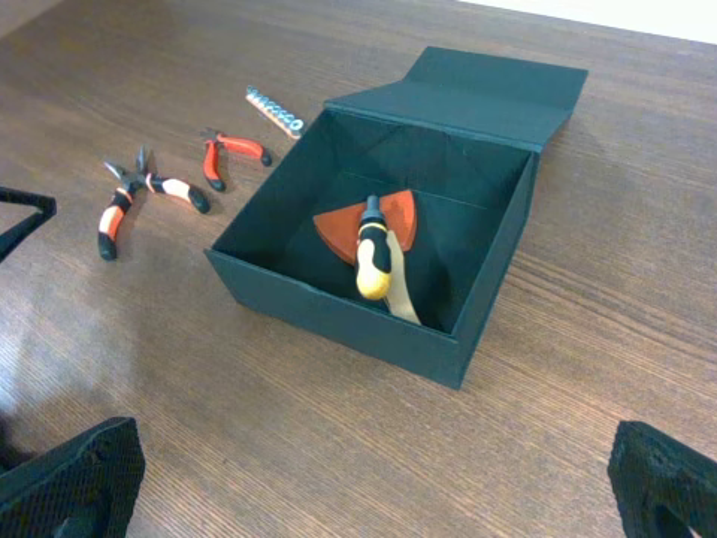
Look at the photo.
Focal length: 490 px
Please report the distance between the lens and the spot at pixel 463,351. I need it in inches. The camera is 12.9 inches from the spot at pixel 463,351.
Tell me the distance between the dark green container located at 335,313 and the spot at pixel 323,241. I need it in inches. It comes to 5.1 inches.
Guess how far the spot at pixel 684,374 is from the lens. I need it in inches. It's 13.3 inches away.
